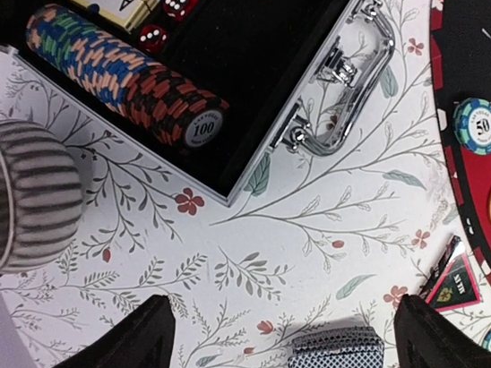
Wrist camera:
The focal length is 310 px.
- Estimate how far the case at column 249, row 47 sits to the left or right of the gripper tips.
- Just about 2.3 cm left.
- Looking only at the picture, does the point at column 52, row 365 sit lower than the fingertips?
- Yes.
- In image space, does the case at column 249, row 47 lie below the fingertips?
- No.
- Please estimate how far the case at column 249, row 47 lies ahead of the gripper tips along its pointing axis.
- Approximately 14.1 cm.
